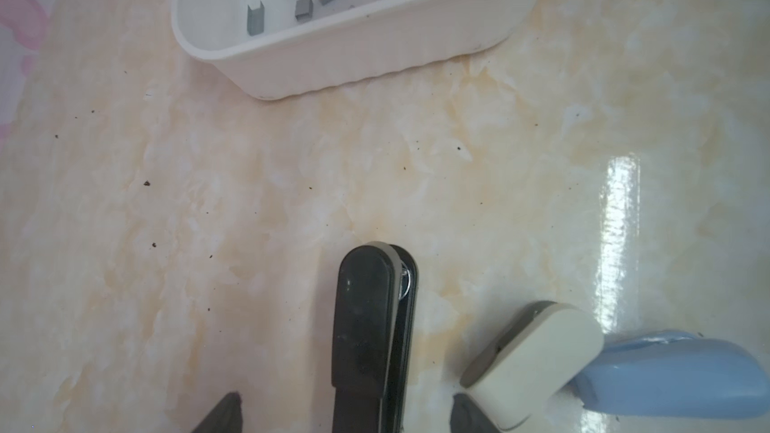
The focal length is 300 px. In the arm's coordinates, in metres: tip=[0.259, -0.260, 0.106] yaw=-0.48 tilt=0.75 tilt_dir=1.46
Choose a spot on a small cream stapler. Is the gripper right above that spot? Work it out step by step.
Small cream stapler: pixel (530, 365)
Going straight down, the gripper lands at: (373, 379)
Gap right in the image ~ 0.068 m
Gap up in the image ~ 0.005 m
Image right, in the arm's axes = (cos(yaw), sin(yaw)) = (cos(-0.48), sin(-0.48)) = (0.887, -0.462)
Image up, in the arm's axes = (-sin(yaw), cos(yaw)) = (0.462, 0.887)
Move = gap right * image right + gap up * image up = 0.068 * (0.887, -0.462) + 0.005 * (0.462, 0.887) = (0.063, -0.027) m
New position = tip + move = (0.259, -0.260) + (0.063, -0.027) = (0.322, -0.287) m
Distance to move = sqrt(0.063**2 + (-0.027)**2) = 0.069 m
Lined up (within 0.02 m)? 0.069 >= 0.02, so no
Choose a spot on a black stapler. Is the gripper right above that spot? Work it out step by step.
Black stapler: pixel (367, 342)
Going straight down, the gripper lands at: (373, 379)
Gap right in the image ~ -0.001 m
Gap up in the image ~ 0.015 m
Image right, in the arm's axes = (cos(yaw), sin(yaw)) = (cos(-0.48), sin(-0.48)) = (0.887, -0.462)
Image up, in the arm's axes = (-sin(yaw), cos(yaw)) = (0.462, 0.887)
Move = gap right * image right + gap up * image up = -0.001 * (0.887, -0.462) + 0.015 * (0.462, 0.887) = (0.006, 0.014) m
New position = tip + move = (0.259, -0.260) + (0.006, 0.014) = (0.265, -0.246) m
Distance to move = sqrt(0.006**2 + 0.014**2) = 0.015 m
Lined up (within 0.02 m)? 0.015 < 0.02, so yes
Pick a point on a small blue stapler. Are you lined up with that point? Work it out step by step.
Small blue stapler: pixel (670, 378)
Going straight down, the gripper lands at: (373, 379)
Gap right in the image ~ 0.119 m
Gap up in the image ~ 0.002 m
Image right, in the arm's axes = (cos(yaw), sin(yaw)) = (cos(-0.48), sin(-0.48)) = (0.887, -0.462)
Image up, in the arm's axes = (-sin(yaw), cos(yaw)) = (0.462, 0.887)
Move = gap right * image right + gap up * image up = 0.119 * (0.887, -0.462) + 0.002 * (0.462, 0.887) = (0.106, -0.053) m
New position = tip + move = (0.259, -0.260) + (0.106, -0.053) = (0.365, -0.313) m
Distance to move = sqrt(0.106**2 + (-0.053)**2) = 0.119 m
Lined up (within 0.02 m)? 0.119 >= 0.02, so no
